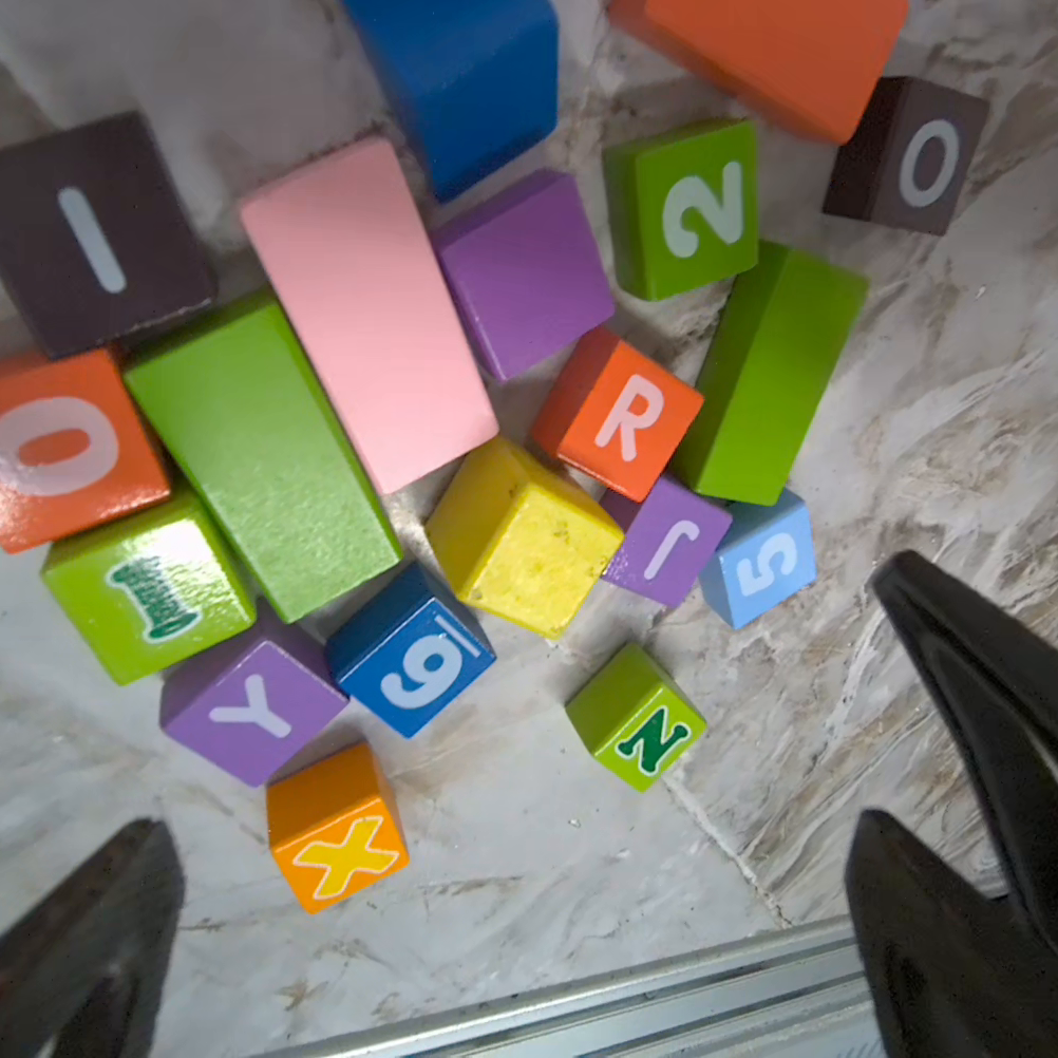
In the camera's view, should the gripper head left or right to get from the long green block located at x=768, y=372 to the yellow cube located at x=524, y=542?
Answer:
left
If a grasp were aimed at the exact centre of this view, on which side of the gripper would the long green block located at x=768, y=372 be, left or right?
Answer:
right
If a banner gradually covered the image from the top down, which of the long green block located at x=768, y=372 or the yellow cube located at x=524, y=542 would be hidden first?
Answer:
the long green block
